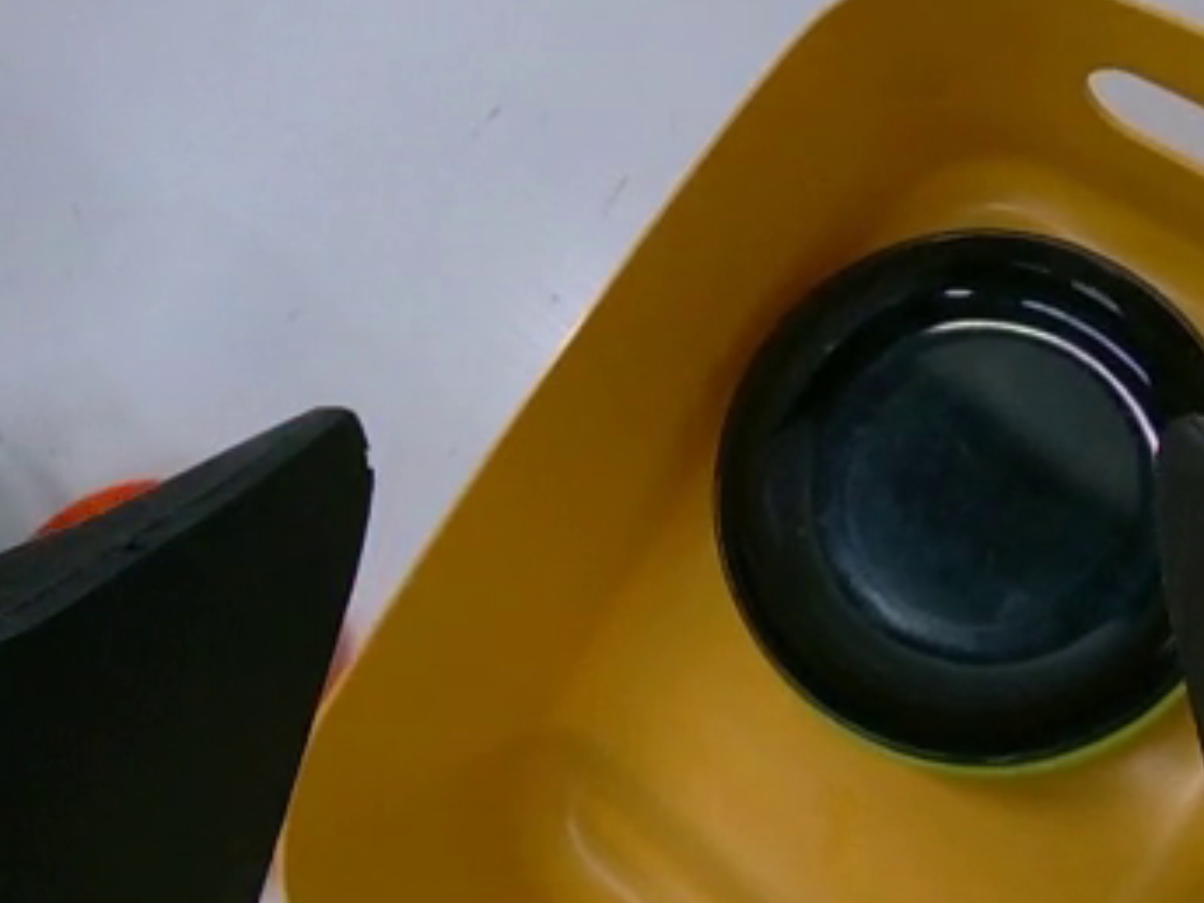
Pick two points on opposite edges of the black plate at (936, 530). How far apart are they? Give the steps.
True size ≈ 14.8 cm
Edge pixels: (902, 751), (1031, 235)
Size in the image = sqrt((1031 - 902)^2 + (751 - 235)^2) = 532 px
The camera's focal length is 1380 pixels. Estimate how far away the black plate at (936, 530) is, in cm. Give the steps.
Depth = focal length * true size / size in the image = 1380 * 14.8 / 532 = 38.4 cm
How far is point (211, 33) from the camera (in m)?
0.565
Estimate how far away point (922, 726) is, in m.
0.365
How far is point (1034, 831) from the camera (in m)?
0.395
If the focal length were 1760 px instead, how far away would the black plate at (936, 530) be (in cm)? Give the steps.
Depth = focal length * true size / size in the image = 1760 * 14.8 / 532 = 49.0 cm
